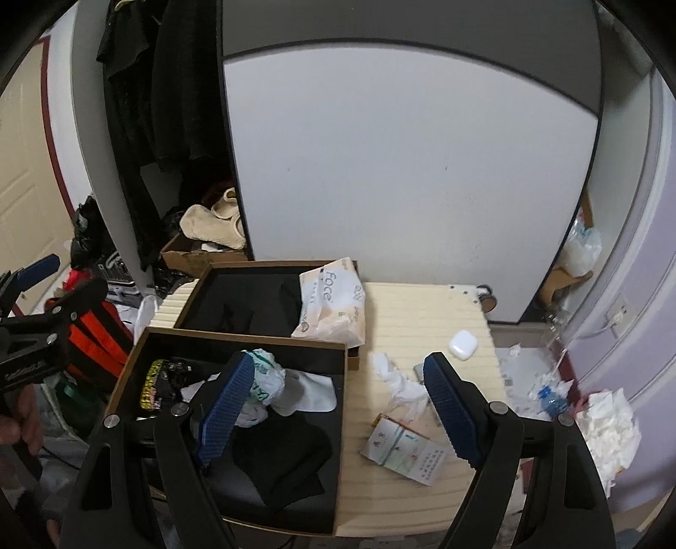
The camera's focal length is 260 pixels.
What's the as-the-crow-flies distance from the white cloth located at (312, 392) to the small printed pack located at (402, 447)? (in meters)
0.137 m

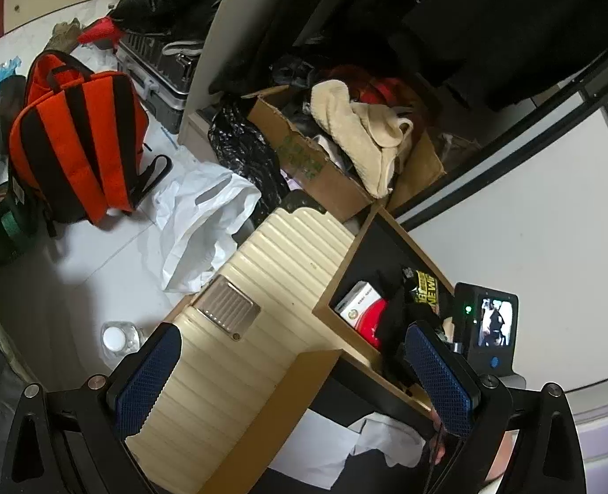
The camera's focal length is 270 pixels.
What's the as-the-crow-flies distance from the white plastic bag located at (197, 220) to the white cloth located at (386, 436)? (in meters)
0.398 m

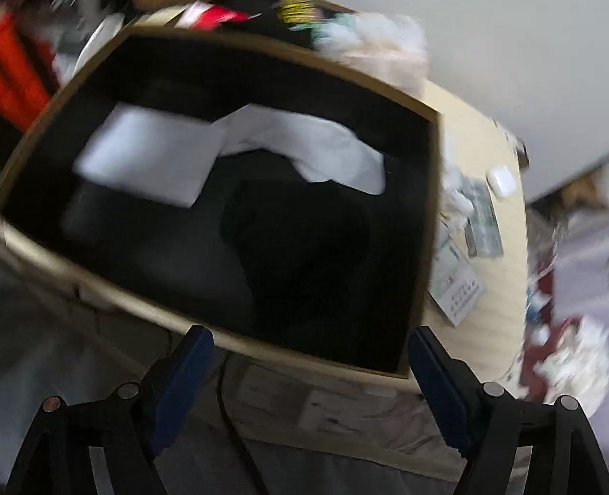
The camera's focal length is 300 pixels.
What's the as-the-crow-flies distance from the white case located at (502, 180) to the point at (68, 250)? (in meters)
0.496 m

